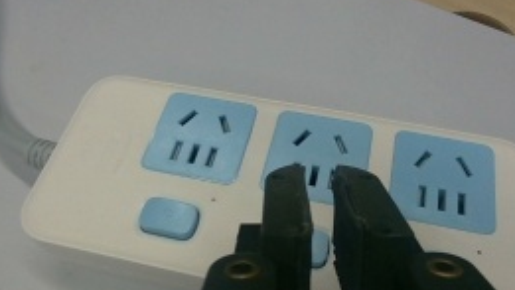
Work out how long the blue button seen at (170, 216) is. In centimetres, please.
I make the blue button seen at (170, 216) about 1.9 cm.
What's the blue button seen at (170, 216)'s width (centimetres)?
I'd estimate 1.1 cm.
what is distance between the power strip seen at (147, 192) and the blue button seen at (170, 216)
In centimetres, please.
I get 1.3 cm.
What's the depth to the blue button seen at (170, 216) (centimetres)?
Around 13.5 cm.
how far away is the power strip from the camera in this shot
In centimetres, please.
It's about 14.1 cm away.
